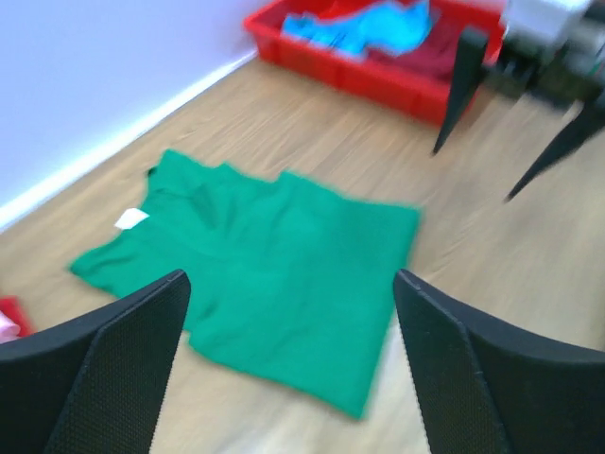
Looking at the spot at (250, 375) and the spot at (18, 265), the camera sits closer to the spot at (250, 375).
Looking at the spot at (503, 71) and the spot at (406, 367), the camera sits closer to the spot at (503, 71).
Looking at the spot at (423, 48) and the spot at (159, 431), the camera sits closer to the spot at (159, 431).
Measured from the camera, the spot at (401, 162) is 21.6 in away.
